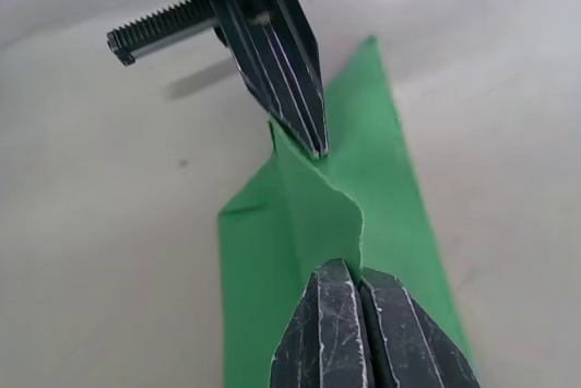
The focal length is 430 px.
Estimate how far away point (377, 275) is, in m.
0.083
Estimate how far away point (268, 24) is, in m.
0.158
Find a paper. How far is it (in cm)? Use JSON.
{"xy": [351, 204], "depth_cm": 11.4}
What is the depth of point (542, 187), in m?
0.140
